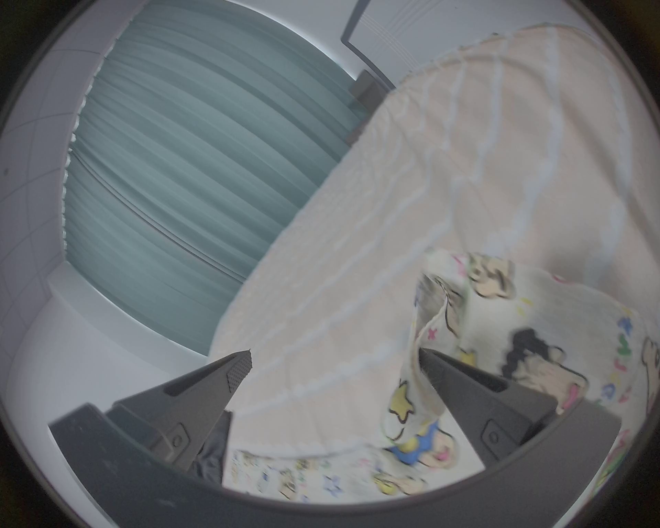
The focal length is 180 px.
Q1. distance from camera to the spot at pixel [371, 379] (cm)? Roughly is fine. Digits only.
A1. 15

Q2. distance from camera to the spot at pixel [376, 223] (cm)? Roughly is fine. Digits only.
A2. 29

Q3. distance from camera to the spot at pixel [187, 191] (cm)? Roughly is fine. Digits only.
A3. 104

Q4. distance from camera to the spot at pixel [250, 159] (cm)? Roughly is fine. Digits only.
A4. 103

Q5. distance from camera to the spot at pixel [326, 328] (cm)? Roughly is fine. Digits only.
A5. 25

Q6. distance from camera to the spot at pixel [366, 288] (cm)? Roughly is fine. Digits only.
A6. 23

